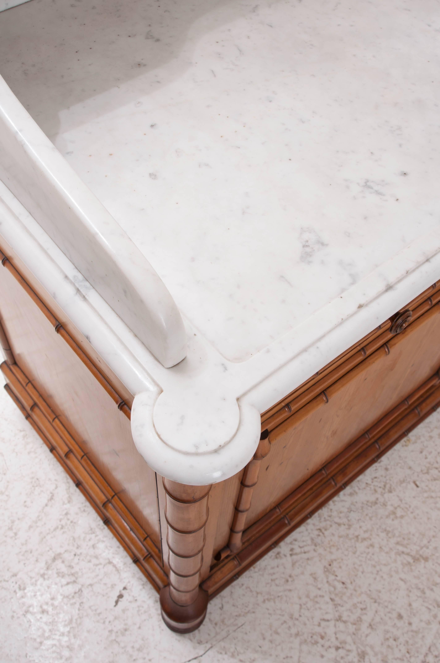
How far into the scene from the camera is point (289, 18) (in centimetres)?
91

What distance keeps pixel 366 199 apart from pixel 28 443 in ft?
3.11

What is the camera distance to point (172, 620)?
1.00 metres

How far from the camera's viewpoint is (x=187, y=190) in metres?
0.67

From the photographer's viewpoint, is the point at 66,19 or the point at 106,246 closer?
the point at 106,246

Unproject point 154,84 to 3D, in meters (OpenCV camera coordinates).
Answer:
(-0.09, -0.36, 0.79)

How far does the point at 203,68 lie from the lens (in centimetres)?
81

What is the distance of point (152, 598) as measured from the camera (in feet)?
3.54

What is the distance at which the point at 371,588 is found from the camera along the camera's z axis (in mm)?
1112

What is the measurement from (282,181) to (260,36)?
1.12ft

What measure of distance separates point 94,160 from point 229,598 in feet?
2.84

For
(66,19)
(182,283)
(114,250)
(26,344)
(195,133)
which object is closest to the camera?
(114,250)

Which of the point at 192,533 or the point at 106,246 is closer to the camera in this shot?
the point at 106,246

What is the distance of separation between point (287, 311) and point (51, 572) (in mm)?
837

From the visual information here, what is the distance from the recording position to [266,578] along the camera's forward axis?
111 cm

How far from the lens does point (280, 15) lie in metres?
0.92

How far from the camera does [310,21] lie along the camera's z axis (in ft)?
3.00

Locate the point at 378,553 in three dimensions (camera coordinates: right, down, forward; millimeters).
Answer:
(337, 472, 1153)

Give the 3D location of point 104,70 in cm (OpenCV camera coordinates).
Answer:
(-17, -38, 80)

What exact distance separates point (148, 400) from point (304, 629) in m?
0.79

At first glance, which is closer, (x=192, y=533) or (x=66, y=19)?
(x=192, y=533)

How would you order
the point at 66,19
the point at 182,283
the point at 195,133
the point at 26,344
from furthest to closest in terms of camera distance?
1. the point at 26,344
2. the point at 66,19
3. the point at 195,133
4. the point at 182,283

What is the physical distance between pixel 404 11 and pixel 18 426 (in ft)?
3.82
